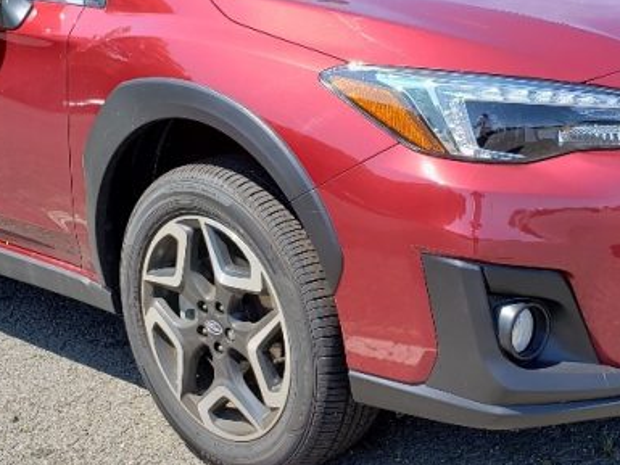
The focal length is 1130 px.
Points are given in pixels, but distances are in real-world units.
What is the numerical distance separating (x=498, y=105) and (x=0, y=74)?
1559 millimetres

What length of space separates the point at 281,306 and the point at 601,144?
0.81 m

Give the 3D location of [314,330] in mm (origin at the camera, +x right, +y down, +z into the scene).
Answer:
(11, 220, 2576)

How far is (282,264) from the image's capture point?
2.59 meters

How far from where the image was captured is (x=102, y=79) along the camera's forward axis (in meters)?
2.93

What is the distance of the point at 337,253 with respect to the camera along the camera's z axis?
8.12ft

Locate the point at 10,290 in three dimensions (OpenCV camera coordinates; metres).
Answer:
(-1.18, 0.23, 4.51)

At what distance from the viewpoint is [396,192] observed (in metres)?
2.35

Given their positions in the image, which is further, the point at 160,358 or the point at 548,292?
the point at 160,358

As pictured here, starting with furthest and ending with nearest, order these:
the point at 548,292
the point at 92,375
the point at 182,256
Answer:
the point at 92,375 → the point at 182,256 → the point at 548,292

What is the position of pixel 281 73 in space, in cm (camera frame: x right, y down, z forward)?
(-7, -36, 254)

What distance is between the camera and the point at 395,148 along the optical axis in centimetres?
236

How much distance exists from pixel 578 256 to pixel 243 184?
0.81 meters

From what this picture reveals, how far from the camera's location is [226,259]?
9.12ft

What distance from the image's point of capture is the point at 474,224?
7.49 feet

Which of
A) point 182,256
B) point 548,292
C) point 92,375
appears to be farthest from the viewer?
point 92,375

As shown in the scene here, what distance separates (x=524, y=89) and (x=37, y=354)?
2134 millimetres

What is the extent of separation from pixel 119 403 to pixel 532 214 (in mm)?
1639

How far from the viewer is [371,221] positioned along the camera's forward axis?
2.40 metres

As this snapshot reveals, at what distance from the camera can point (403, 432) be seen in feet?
10.3

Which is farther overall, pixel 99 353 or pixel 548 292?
pixel 99 353

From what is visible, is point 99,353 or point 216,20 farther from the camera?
point 99,353

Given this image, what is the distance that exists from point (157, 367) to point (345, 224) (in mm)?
839
